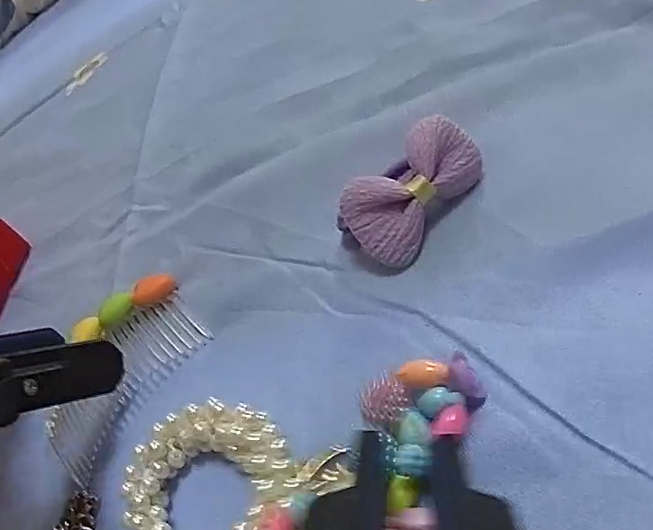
Do you think the spot at (312, 372) or the spot at (418, 509) is closer to the camera? Answer: spot at (418, 509)
Depth reading at the spot at (156, 512)? In cm, please. Roughly is fine. Answer: 15
Taking depth into account, what's the distance between the spot at (418, 509) and the spot at (156, 512)? In cm, please. Roughly is fine. Answer: 8
what is distance of the spot at (535, 13) to the camera
In cm, please. Roughly is fine. Answer: 21
